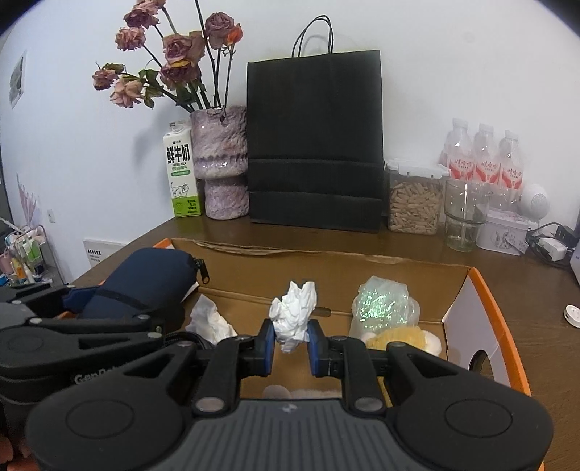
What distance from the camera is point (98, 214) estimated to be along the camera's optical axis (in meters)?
0.873

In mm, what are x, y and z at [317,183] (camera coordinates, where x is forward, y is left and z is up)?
(458, -47, 138)

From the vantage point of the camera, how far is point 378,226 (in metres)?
0.451

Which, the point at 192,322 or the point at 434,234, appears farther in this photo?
the point at 434,234

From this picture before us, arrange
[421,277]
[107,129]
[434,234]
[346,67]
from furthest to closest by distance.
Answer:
[107,129]
[434,234]
[346,67]
[421,277]

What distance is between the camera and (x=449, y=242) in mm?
400

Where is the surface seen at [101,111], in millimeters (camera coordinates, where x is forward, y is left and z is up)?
(650, 654, 520)

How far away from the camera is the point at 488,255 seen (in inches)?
14.44

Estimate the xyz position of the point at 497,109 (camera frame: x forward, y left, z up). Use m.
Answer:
(0.358, -0.418, 0.308)

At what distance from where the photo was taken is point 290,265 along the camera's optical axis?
26.1cm

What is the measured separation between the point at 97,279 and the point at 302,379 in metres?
0.365

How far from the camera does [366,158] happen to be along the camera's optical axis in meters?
0.410

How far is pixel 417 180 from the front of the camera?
1.322 ft

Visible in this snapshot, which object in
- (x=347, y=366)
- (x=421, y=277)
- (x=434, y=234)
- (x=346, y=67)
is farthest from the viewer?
(x=434, y=234)

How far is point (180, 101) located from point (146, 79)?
0.104m

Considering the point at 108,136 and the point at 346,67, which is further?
the point at 108,136

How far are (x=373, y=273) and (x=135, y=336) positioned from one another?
0.197 metres

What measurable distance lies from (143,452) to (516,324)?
0.341 meters

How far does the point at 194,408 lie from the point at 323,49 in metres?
0.604

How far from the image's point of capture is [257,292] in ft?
0.953

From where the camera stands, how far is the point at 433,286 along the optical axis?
225mm

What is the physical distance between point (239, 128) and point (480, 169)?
0.477m

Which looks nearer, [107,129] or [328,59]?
[328,59]
